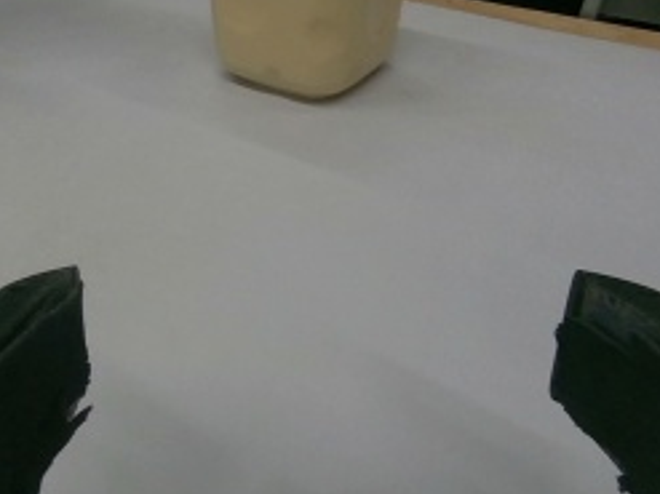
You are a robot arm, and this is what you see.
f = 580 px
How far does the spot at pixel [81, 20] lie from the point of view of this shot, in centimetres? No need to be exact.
about 40 centimetres
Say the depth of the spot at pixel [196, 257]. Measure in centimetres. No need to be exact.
about 21 centimetres
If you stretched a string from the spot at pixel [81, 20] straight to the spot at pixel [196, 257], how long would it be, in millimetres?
about 280 millimetres
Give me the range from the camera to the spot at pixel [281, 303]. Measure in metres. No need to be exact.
about 0.19 metres
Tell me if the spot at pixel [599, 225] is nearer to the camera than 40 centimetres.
yes
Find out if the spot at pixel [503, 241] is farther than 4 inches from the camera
yes
